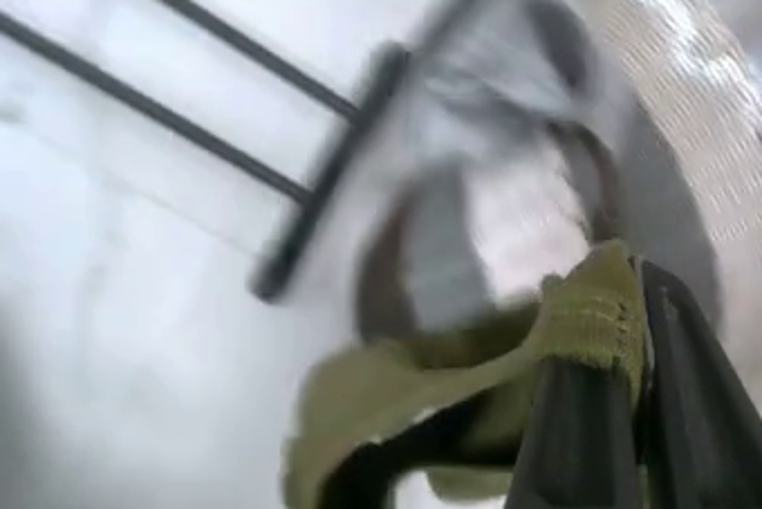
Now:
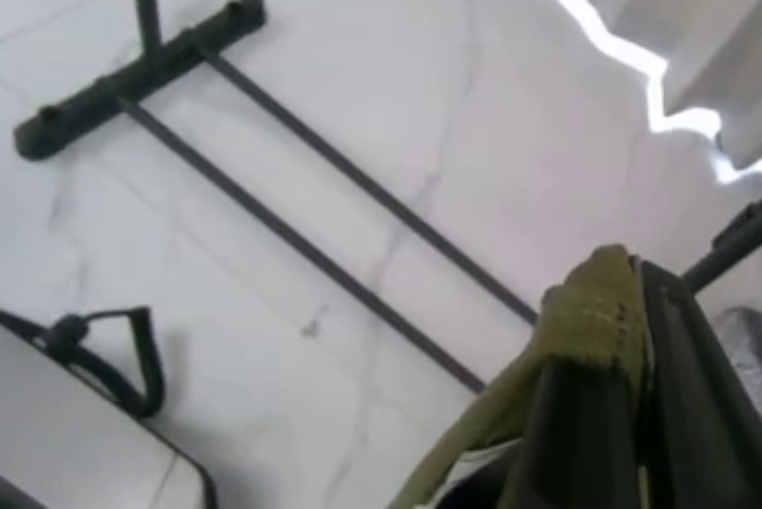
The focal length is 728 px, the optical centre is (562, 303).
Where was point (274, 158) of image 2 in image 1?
out of view
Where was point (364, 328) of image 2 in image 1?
[87, 106]
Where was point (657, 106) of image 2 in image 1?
out of view
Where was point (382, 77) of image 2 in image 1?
out of view
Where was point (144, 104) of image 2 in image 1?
out of view
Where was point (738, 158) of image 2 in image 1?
out of view
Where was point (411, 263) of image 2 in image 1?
[134, 22]
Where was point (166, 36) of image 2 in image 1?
out of view
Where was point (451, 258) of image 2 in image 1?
[187, 14]
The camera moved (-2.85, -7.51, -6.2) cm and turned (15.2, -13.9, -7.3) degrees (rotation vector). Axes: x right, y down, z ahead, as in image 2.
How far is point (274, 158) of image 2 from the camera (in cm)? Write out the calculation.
In image 1: out of view, so can't triangulate
Depth ≈ 104.9 cm
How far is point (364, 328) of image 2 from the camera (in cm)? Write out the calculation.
In image 1: (87, 106)
Lens distortion: too large to triangulate
Depth ≈ 100.0 cm
